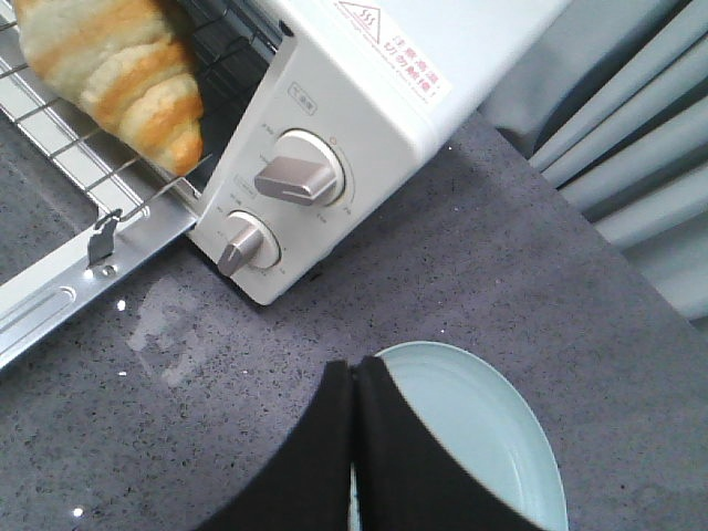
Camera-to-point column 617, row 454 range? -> about 49.0cm
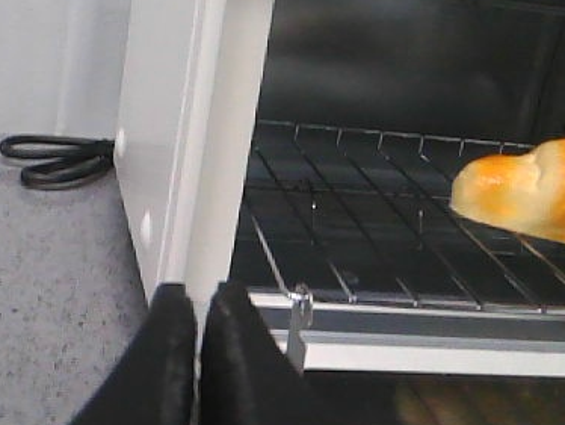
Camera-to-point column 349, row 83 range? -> about 51.1cm
